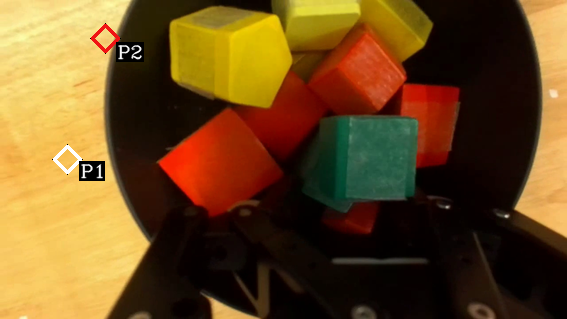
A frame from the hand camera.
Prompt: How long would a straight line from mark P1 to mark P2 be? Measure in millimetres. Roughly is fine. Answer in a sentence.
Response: A string stretched from mark P1 to mark P2 would measure 73 mm.

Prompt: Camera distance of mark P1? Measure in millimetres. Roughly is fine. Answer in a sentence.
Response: Along the camera's viewing axis, mark P1 is 191 mm out.

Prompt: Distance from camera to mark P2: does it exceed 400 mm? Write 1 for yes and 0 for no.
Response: 0

